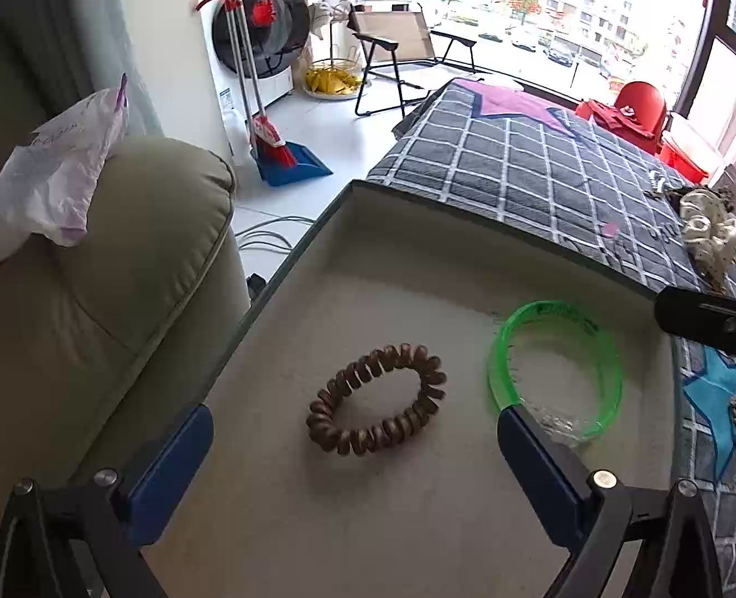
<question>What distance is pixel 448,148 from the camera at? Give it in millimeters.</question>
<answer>278</answer>
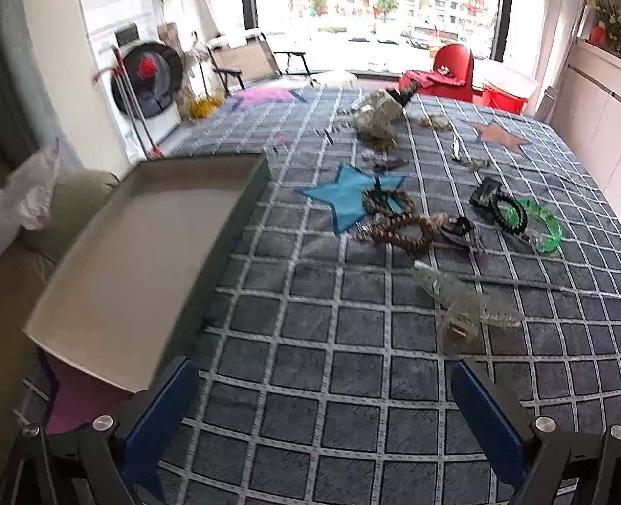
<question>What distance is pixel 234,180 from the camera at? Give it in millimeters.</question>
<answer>363</answer>
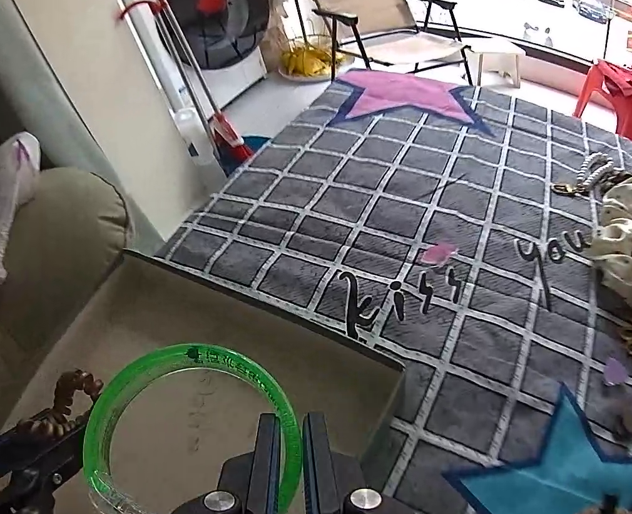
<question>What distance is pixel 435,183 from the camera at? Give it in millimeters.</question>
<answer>292</answer>
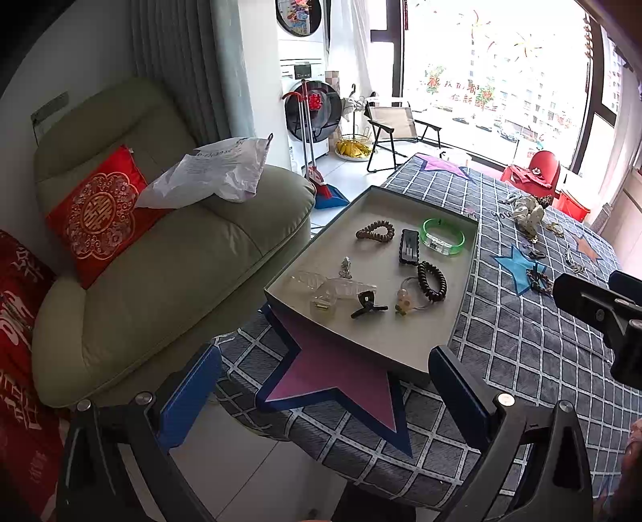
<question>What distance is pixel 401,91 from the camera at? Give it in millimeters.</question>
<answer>1666</answer>
